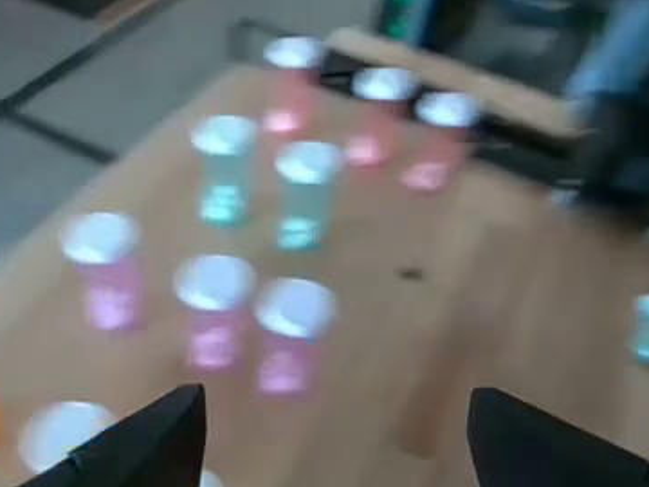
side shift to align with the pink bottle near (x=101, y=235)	left 9.7cm
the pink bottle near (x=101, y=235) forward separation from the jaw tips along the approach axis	15.9cm
